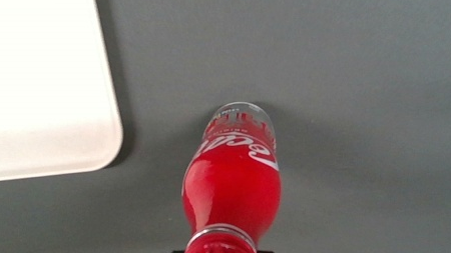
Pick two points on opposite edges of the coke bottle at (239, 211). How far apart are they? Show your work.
Actual size ≈ 4.4 cm
Edge pixels: (184, 209), (276, 213)
Size in the image = √((276 − 184)² + (213 − 209)²) = 92 px
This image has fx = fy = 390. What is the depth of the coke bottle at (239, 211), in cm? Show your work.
Depth = focal length × actual size / size in the image = 390 × 4.4 / 92 = 18.7 cm
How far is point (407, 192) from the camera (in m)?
0.334
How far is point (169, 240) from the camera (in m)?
0.351
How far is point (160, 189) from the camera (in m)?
0.337
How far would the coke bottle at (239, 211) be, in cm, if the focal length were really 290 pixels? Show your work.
Depth = focal length × actual size / size in the image = 290 × 4.4 / 92 = 13.9 cm
